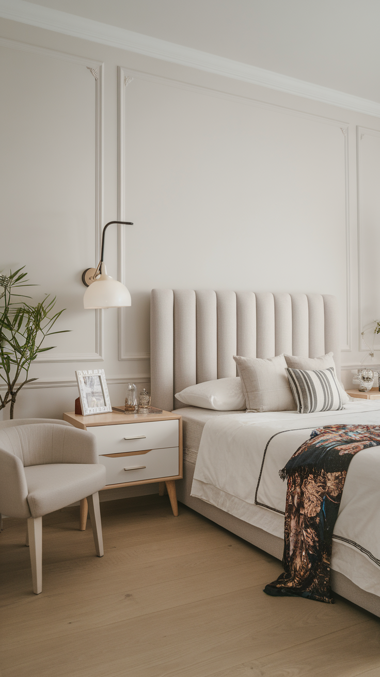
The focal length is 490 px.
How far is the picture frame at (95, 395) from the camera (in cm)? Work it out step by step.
Opposite edges: (89, 370), (97, 413)
Real size ≈ 27.7 cm
Apparent size = √((97 − 89)² + (413 − 370)²) = 44 px
Distance = focal length × real size / apparent size = 490 × 27.7 / 44 = 308.5 cm
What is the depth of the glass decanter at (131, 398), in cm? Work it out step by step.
Opposite edges: (131, 384), (131, 412)
Real size ≈ 18.0 cm
Apparent size = 412 − 384 = 28 px
Distance = focal length × real size / apparent size = 490 × 18.0 / 28 = 315.0 cm
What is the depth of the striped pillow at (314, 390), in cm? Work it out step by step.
Opposite edges: (290, 388), (340, 388)
Real size ≈ 31.6 cm
Apparent size = 340 − 290 = 50 px
Distance = focal length × real size / apparent size = 490 × 31.6 / 50 = 309.7 cm
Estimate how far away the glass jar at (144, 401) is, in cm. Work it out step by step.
Opposite edges: (144, 388), (143, 413)
Real size ≈ 16.3 cm
Apparent size = √((144 − 143)² + (413 − 388)²) = 25 px
Distance = focal length × real size / apparent size = 490 × 16.3 / 25 = 319.5 cm
